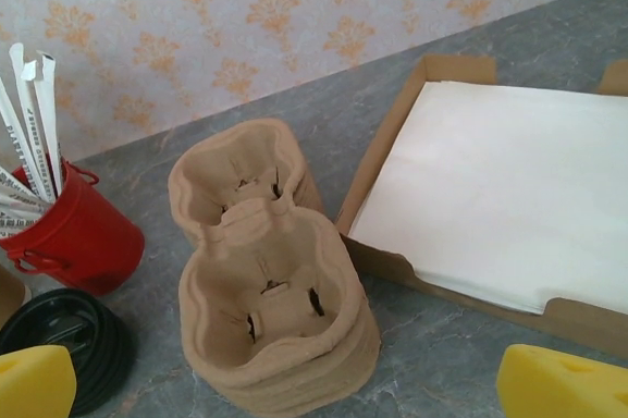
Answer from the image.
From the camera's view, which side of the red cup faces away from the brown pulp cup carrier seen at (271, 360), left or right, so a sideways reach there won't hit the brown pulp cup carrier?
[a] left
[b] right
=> a
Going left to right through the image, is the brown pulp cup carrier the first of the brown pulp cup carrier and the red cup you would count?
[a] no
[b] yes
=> a
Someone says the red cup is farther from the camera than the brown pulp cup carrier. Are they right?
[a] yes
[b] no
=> a
